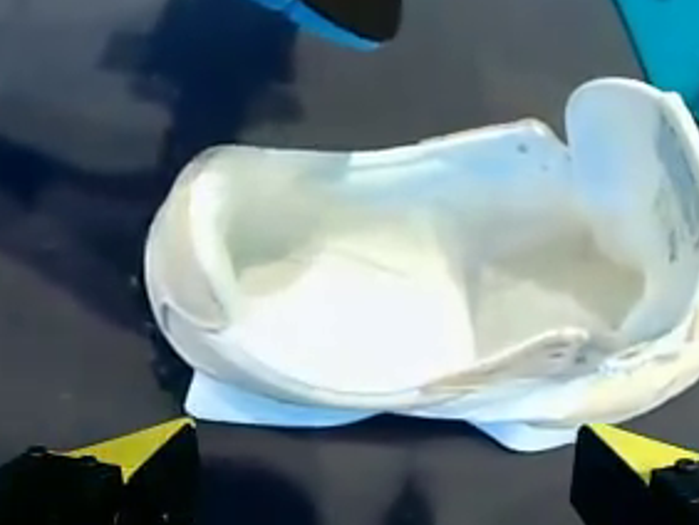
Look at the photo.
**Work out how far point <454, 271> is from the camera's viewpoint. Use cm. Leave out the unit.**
22.3

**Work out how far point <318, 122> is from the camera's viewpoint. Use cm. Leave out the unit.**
28.3

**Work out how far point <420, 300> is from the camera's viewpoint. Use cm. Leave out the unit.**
22.7

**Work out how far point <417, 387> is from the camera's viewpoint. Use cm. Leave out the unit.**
14.7

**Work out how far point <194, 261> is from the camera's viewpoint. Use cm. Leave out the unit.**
12.2

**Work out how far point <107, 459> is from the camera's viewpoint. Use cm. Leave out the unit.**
8.5

